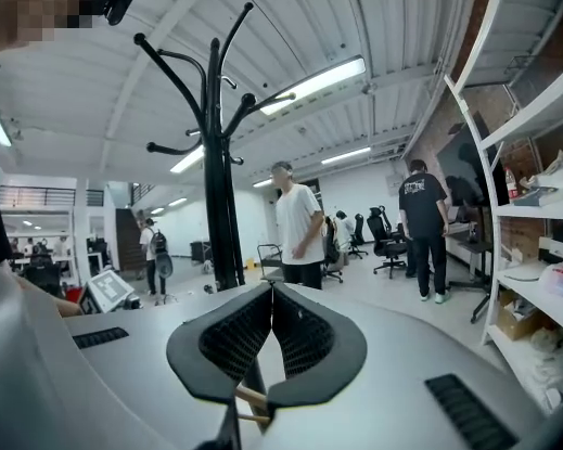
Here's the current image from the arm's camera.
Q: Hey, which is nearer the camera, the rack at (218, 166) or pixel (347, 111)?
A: the rack at (218, 166)
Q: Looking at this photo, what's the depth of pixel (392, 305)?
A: 5.8ft
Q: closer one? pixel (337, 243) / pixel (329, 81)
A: pixel (329, 81)
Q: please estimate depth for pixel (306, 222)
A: 4.4ft
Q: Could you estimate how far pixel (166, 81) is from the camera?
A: 3.7ft
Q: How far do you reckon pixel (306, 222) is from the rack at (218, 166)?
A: 3.6ft
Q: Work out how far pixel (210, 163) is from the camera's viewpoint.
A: 0.9ft
